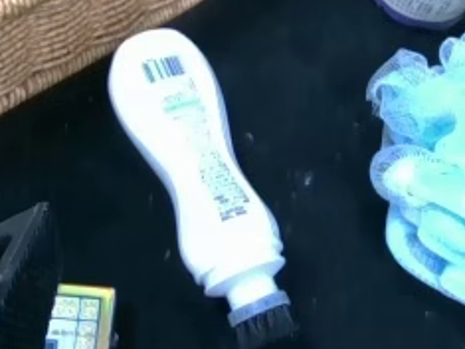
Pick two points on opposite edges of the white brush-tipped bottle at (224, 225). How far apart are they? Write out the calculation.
True span ≈ 14.8 cm
Edge pixels: (138, 34), (276, 339)
Apparent span = √((276 - 138)² + (339 - 34)²) = 335 px
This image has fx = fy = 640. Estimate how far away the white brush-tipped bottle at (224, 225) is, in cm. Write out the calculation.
Depth = focal length · true span / apparent span = 640 · 14.8 / 335 = 28.3 cm
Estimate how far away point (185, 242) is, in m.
0.267
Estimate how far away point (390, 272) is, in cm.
30.4
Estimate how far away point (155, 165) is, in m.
0.278
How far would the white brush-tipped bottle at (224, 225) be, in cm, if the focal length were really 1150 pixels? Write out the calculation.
Depth = focal length · true span / apparent span = 1150 · 14.8 / 335 = 50.8 cm
